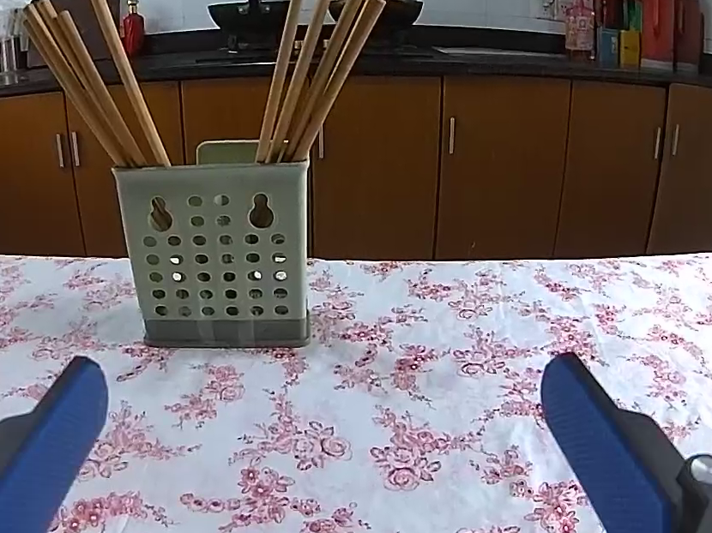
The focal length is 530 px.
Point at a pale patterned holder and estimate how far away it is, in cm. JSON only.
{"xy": [215, 231], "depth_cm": 34.9}
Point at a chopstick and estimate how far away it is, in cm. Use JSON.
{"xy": [268, 130], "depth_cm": 31.7}
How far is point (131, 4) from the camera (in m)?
1.836
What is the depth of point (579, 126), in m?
1.481
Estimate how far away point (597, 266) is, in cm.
50.9
